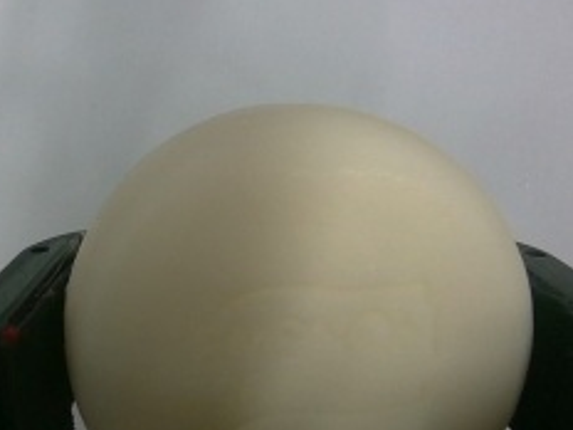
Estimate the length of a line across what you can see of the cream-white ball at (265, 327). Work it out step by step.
Real size ~ 6.7 cm
Opposite edges: (67, 327), (529, 327)
Size in pixels = 529 - 67 = 462 px
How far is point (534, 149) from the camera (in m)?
0.18
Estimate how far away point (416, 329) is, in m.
0.07
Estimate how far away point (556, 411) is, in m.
0.07
